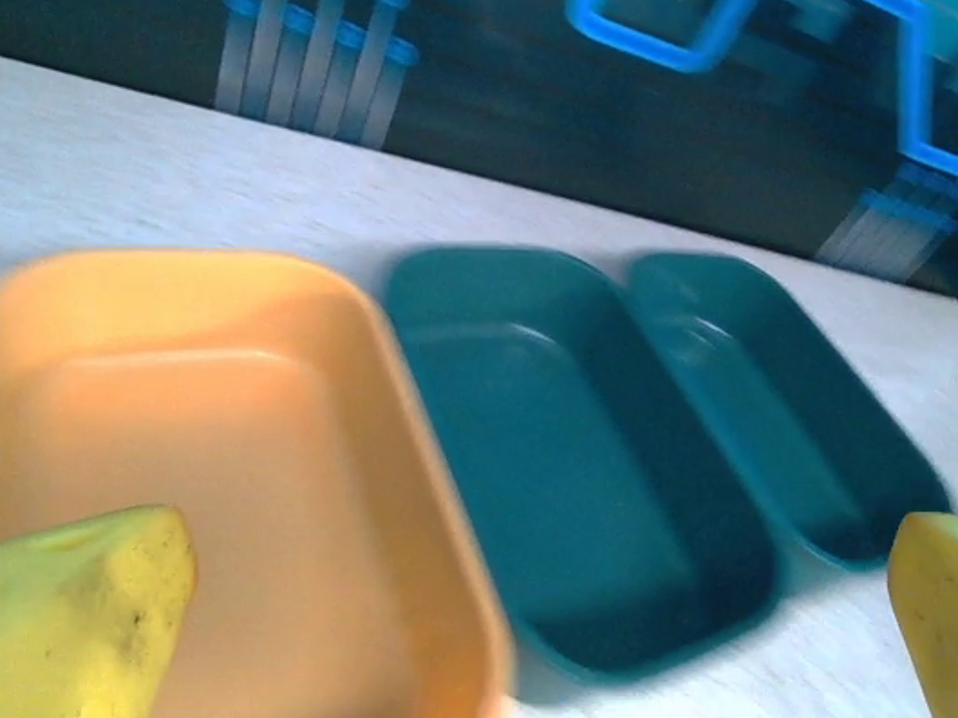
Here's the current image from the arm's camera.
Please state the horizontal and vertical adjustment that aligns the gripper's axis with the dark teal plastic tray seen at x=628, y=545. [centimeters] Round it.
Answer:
right by 5 centimeters; down by 22 centimeters
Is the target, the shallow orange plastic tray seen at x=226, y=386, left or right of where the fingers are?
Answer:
left
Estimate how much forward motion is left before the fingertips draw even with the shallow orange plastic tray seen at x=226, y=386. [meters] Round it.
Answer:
approximately 0.22 meters
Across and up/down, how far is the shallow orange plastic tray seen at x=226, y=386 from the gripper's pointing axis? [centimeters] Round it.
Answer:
left by 16 centimeters; down by 13 centimeters
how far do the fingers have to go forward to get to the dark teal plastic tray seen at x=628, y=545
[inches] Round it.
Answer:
approximately 8 inches
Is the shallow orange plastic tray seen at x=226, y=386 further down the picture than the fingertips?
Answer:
no
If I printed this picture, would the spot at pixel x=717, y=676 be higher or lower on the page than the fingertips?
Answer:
lower
